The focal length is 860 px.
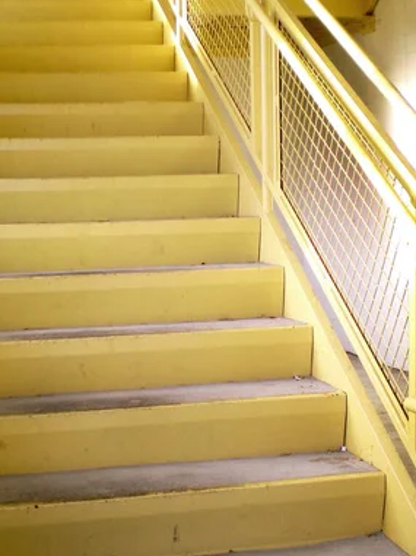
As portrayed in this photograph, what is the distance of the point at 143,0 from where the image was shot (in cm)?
541

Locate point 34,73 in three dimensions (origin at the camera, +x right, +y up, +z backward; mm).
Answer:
(-902, 1061, -4458)

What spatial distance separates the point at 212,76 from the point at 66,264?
1.38 m

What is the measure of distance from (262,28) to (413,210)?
1.40 metres

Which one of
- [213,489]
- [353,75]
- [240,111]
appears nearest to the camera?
[213,489]

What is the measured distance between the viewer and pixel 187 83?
4607 millimetres

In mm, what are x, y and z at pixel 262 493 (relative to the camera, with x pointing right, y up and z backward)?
(159, -637, -2544)

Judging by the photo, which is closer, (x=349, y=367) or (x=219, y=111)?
(x=349, y=367)

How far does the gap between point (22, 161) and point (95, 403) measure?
1542 millimetres

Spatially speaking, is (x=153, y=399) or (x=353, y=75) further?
(x=353, y=75)

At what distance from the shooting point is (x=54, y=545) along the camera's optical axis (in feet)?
7.96

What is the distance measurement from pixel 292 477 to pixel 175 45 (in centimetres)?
295

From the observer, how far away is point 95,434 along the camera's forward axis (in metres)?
2.69

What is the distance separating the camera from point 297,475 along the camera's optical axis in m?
2.65

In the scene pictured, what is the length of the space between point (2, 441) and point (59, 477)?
8.2 inches

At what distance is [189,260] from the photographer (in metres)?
3.57

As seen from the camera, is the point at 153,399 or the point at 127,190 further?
the point at 127,190

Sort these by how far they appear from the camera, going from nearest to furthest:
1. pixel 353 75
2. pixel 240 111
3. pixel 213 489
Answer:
1. pixel 213 489
2. pixel 240 111
3. pixel 353 75

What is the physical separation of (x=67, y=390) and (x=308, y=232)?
1.04 meters

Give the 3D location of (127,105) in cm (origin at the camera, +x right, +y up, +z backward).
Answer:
(-40, 86, -429)

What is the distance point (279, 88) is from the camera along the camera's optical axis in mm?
3444

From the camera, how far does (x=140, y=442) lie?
2.74m

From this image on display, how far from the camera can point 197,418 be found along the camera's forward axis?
109 inches
